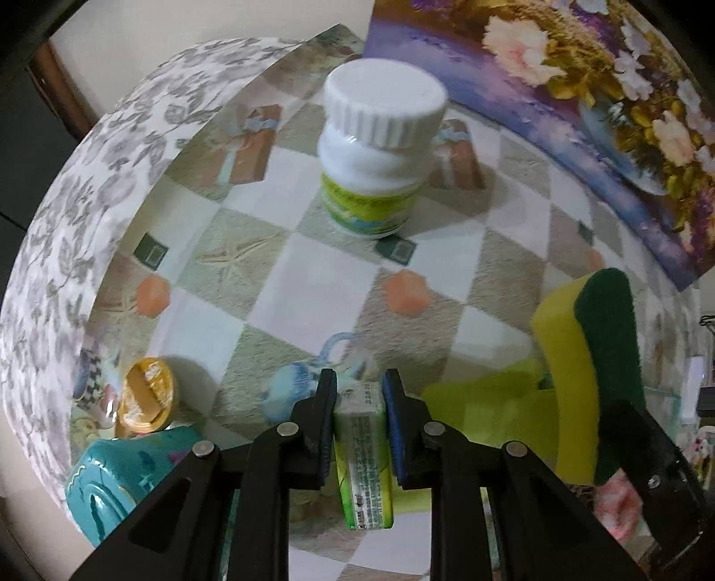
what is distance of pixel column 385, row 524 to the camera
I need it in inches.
3.4 inches
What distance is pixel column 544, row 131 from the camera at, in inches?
7.7 inches
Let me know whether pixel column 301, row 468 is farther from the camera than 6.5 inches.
no
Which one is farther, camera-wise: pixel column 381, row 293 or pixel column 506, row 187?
pixel column 506, row 187
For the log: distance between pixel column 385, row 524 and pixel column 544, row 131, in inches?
13.8 inches
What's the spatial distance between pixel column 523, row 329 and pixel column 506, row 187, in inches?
4.8 inches
